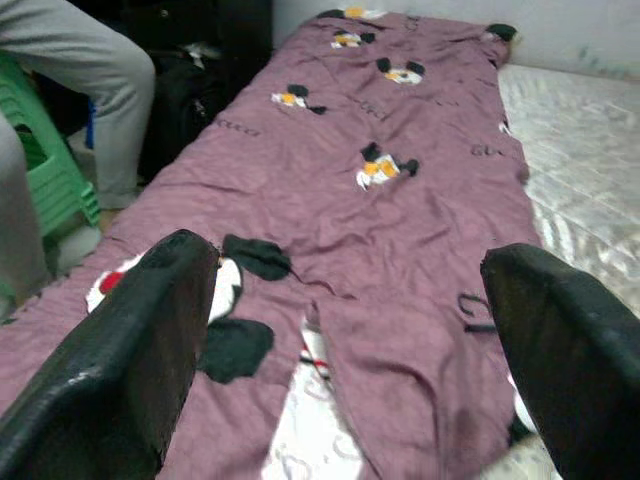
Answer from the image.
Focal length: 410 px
From the camera's viewpoint, the farther of pixel [623, 82] and pixel [316, 422] is pixel [623, 82].
The camera sees pixel [226, 408] at a depth of 363 mm.
The distance between the lens and pixel [458, 117] is 888 mm.
The segment joining pixel [623, 82] and pixel [578, 143] has a length of 530 mm.
The straight-line distance between pixel [316, 422] and pixel [233, 162] is 502 mm.
